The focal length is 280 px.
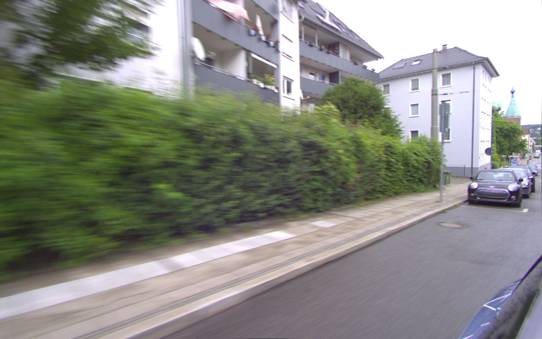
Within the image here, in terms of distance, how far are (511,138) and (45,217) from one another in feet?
330

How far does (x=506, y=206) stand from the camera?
10655 millimetres

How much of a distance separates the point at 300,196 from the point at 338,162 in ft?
5.23

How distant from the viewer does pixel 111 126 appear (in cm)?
394

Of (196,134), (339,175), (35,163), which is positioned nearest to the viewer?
(35,163)

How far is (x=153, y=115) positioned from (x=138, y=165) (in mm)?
763

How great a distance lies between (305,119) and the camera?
754 cm

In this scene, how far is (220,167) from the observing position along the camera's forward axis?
517cm

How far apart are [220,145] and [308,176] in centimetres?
279

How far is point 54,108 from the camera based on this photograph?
3744 millimetres

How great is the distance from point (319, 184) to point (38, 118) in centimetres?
603

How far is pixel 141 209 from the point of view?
4.47m

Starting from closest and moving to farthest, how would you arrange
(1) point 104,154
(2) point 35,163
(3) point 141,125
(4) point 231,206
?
(2) point 35,163, (1) point 104,154, (3) point 141,125, (4) point 231,206

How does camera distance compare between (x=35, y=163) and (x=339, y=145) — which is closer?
(x=35, y=163)

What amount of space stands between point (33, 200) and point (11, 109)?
3.47 feet

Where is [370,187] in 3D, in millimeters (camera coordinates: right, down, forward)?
(3693, 718, 10036)

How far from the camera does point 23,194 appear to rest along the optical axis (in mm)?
3132

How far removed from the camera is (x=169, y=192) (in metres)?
4.41

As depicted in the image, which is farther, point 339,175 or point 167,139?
point 339,175

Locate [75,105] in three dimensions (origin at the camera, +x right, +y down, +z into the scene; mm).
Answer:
(-2603, -795, 3806)

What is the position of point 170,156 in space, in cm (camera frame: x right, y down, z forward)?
(-156, -16, 452)

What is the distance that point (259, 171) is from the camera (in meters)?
6.26

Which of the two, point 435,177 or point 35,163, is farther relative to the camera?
point 435,177
